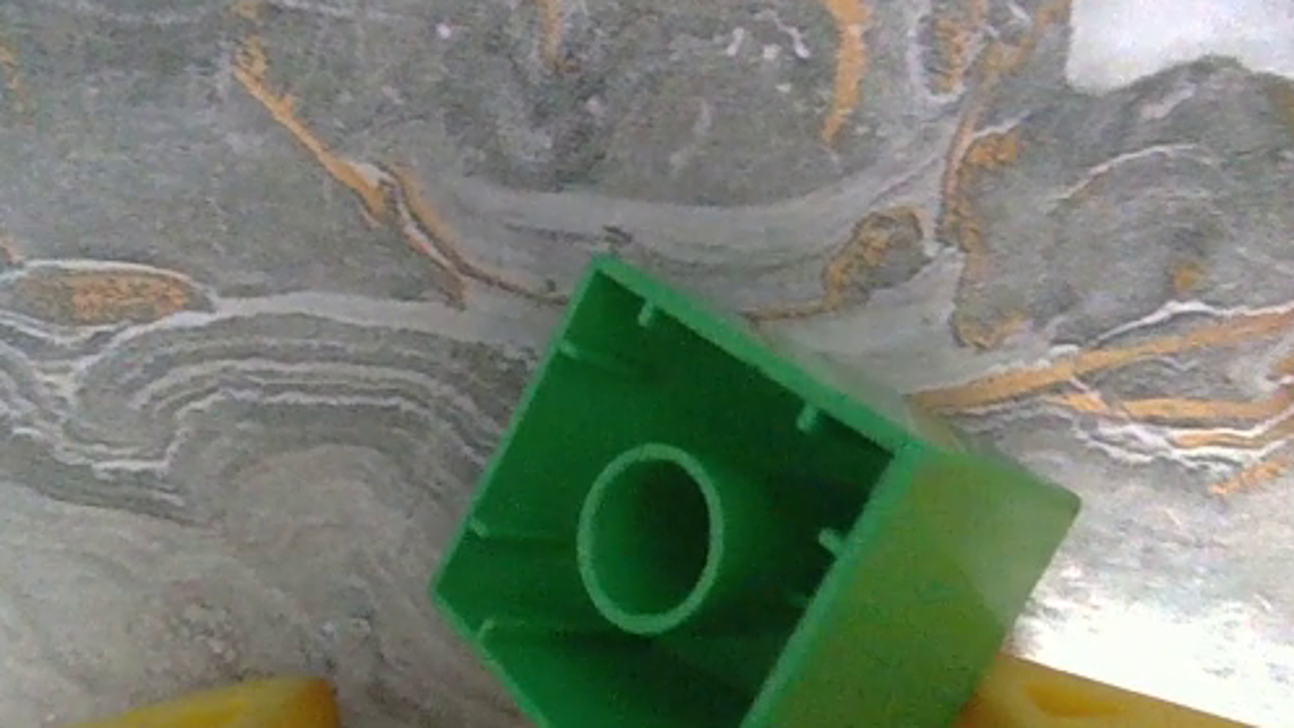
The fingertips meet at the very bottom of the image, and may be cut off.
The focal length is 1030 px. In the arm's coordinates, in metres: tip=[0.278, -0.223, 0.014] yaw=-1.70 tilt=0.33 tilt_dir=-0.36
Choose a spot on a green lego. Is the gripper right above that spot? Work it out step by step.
Green lego: at (744, 580)
Spot straight below the gripper: (624, 712)
Gap right in the image ≈ 0.008 m
Gap up in the image ≈ 0.019 m
Image right, in the arm's axes = (cos(yaw), sin(yaw)) = (cos(-1.70), sin(-1.70)) = (-0.129, -0.992)
Image up, in the arm's axes = (-sin(yaw), cos(yaw)) = (0.992, -0.129)
Move = gap right × image right + gap up × image up = 0.008 × (-0.129, -0.992) + 0.019 × (0.992, -0.129) = (0.018, -0.010) m
New position = tip + move = (0.278, -0.223) + (0.018, -0.010) = (0.296, -0.233) m
Distance to move = √(0.018² + (-0.010)²) = 0.021 m
Lined up (within 0.02 m)? 0.021 ≥ 0.02, so no
